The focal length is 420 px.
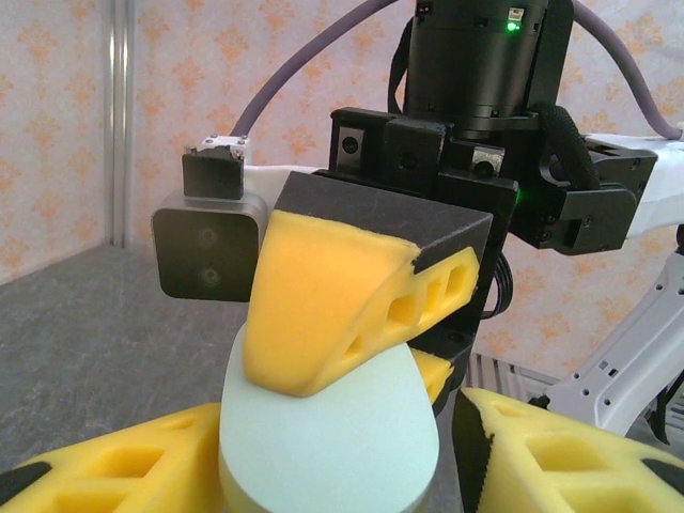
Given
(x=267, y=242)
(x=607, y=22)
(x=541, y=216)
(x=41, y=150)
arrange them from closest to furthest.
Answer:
(x=267, y=242)
(x=541, y=216)
(x=607, y=22)
(x=41, y=150)

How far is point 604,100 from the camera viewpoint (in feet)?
1.905

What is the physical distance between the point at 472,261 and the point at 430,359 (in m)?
0.037

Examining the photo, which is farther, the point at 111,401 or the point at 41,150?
the point at 41,150

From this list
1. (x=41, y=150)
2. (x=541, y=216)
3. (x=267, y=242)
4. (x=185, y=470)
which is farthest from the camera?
(x=41, y=150)

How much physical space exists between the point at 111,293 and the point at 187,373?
9.01 inches

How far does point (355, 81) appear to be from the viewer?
651mm

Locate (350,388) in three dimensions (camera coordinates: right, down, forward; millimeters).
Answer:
(3, 25, 80)

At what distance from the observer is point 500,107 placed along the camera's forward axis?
183mm

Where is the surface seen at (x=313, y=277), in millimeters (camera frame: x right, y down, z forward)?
(-5, 4, 82)

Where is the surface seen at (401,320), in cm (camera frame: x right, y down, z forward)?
(1.4, 1.4, 9.4)

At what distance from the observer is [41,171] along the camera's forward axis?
663mm

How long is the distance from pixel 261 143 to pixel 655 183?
23.56 inches

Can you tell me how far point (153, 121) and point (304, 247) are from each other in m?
0.789

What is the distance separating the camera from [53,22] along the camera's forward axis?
61.0 cm

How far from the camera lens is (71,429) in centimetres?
44.3

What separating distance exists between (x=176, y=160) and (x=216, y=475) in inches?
30.85

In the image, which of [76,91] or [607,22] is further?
[76,91]

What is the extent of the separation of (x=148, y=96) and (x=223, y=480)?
0.817 m

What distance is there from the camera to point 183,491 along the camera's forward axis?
64 mm

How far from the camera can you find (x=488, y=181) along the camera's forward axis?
0.125 meters

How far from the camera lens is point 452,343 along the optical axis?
0.453 ft

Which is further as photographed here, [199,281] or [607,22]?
[607,22]
